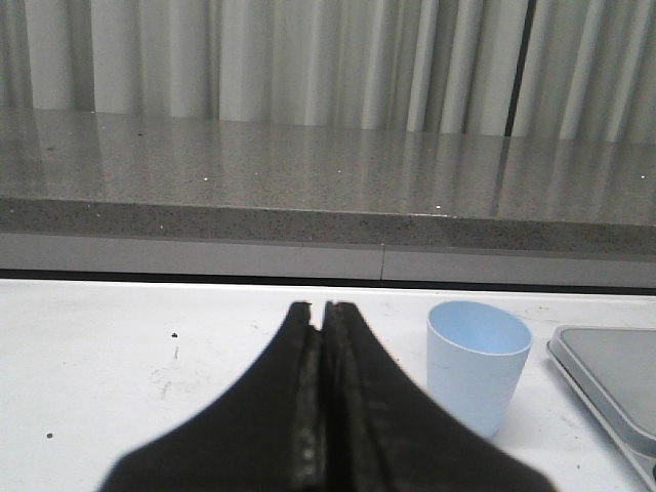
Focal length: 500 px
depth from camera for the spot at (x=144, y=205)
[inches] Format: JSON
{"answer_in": 21.9}

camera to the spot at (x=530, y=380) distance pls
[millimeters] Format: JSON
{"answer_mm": 452}

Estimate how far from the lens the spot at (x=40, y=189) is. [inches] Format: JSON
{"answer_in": 22.9}

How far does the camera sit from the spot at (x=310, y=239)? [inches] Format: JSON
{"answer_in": 23.0}

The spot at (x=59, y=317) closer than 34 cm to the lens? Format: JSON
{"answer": false}

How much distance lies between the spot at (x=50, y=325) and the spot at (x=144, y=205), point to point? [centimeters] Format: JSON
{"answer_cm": 15.0}

